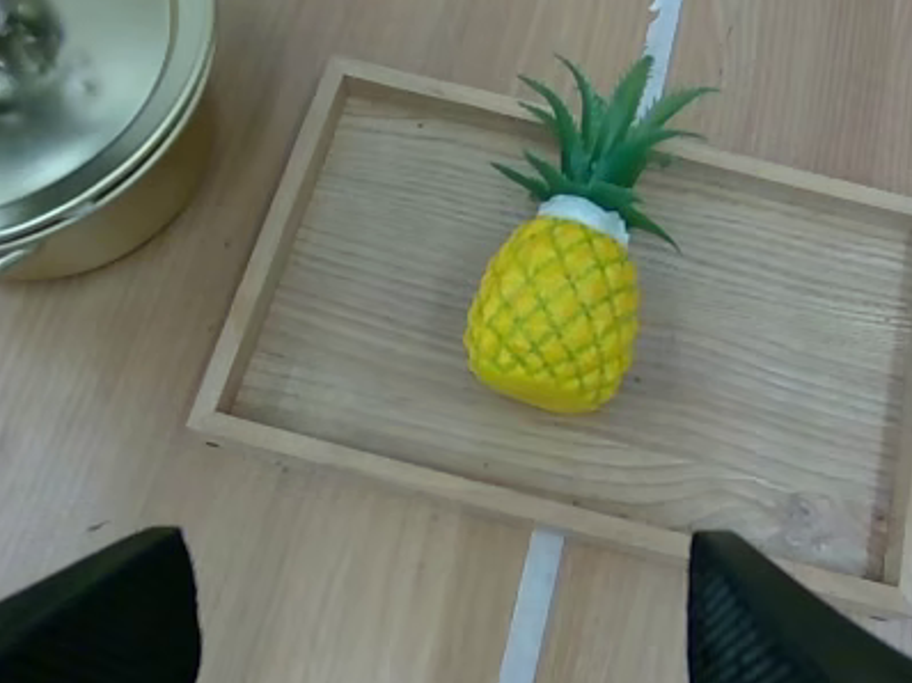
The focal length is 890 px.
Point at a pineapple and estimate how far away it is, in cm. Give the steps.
Position in the image: (553, 310)
Edge pixels: (536, 404), (609, 97)
Apparent size = √((609 - 536)² + (404 - 97)²) = 316 px
True size ≈ 11.1 cm
Depth = focal length · true size / apparent size = 890 · 11.1 / 316 = 31.3 cm
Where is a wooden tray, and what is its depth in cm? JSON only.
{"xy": [773, 418], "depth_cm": 33.6}
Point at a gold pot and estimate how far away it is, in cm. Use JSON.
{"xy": [44, 177], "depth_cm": 28.4}
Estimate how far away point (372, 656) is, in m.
0.31
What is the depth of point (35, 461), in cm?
32.5
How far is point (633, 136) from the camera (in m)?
0.31
